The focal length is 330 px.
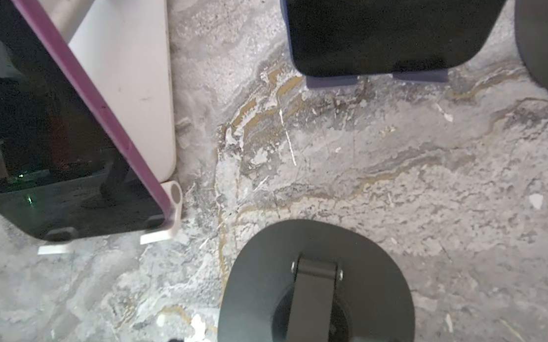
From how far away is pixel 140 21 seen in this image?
0.175m

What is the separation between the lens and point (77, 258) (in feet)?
0.563

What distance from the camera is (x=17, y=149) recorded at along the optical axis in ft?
0.387

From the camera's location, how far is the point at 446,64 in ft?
0.417

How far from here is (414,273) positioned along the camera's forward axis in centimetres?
13.9

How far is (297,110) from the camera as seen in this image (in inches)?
6.25

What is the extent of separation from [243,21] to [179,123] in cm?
5.9

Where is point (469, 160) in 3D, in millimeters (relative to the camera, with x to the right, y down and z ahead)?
(84, -4, 140)

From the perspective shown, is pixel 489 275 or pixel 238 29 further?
pixel 238 29

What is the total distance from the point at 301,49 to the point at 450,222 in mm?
92

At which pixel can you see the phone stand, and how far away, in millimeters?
(370,283), 140 millimeters

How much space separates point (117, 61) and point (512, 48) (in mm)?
190

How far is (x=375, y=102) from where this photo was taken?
15.2cm

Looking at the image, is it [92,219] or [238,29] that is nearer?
[92,219]

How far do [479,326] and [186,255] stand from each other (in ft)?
0.424

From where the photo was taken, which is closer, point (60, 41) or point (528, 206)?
point (60, 41)

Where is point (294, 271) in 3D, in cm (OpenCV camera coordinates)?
(0.9, 4.0, 14.3)

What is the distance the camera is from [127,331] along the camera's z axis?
16.1cm
